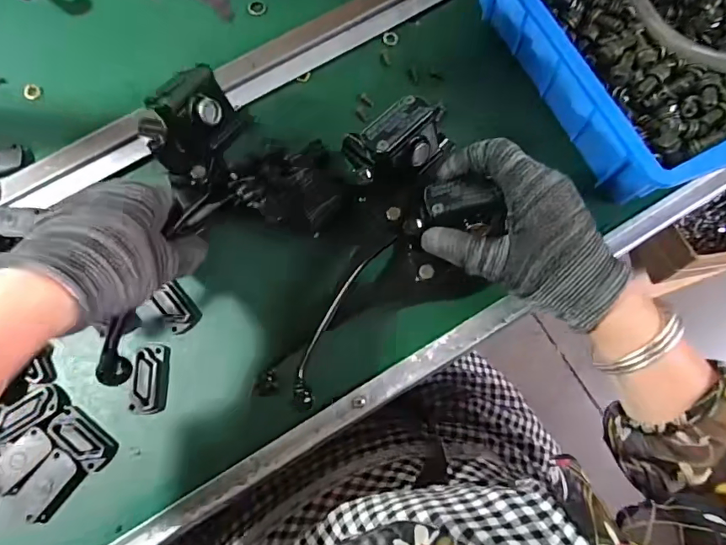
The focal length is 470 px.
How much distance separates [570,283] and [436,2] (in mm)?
285

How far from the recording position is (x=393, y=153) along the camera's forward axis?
31.2 cm

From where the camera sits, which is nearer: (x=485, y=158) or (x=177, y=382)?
(x=485, y=158)

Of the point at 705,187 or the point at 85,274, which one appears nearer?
the point at 85,274

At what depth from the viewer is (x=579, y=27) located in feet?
1.15

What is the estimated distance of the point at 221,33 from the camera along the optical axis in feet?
1.35

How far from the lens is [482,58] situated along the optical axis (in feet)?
1.30

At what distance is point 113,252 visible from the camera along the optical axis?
0.26 meters

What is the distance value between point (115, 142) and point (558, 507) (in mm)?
409

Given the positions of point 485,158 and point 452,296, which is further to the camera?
point 452,296

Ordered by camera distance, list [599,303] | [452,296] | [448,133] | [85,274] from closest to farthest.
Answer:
[85,274] < [599,303] < [452,296] < [448,133]

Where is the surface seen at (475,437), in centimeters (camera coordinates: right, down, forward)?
(10.0, 14.5, 42.0)

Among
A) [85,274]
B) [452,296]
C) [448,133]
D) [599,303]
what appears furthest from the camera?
[448,133]

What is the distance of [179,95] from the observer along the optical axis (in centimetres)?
32.8

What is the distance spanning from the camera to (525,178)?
270 mm

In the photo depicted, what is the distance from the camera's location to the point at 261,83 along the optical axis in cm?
39.3

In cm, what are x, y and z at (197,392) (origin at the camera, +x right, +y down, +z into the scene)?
(-12.2, 8.9, 36.6)

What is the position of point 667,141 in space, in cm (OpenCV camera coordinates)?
(21.6, -9.2, 31.7)

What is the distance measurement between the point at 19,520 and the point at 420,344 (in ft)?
1.00

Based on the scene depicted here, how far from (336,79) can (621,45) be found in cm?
22.6

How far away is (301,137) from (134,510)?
0.30m

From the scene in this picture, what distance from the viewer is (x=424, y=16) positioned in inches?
15.87

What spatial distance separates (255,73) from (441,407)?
1.120ft
